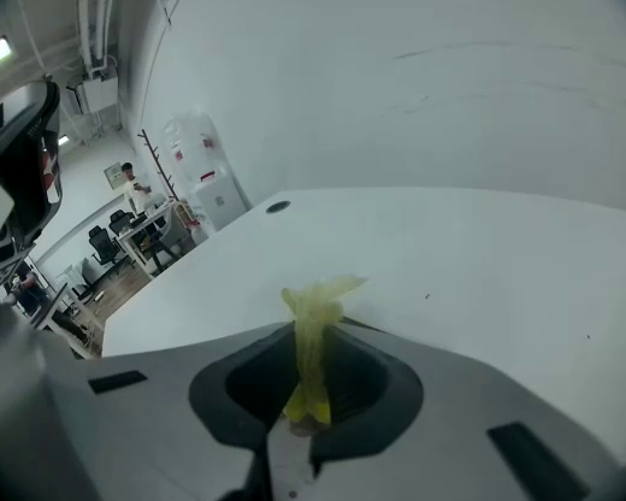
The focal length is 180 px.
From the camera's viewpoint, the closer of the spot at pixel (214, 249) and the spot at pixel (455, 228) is the spot at pixel (455, 228).
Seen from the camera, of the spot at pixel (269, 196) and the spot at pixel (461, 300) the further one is the spot at pixel (269, 196).
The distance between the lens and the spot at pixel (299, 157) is 74.3 cm.
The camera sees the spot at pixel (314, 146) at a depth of 66.4 cm.
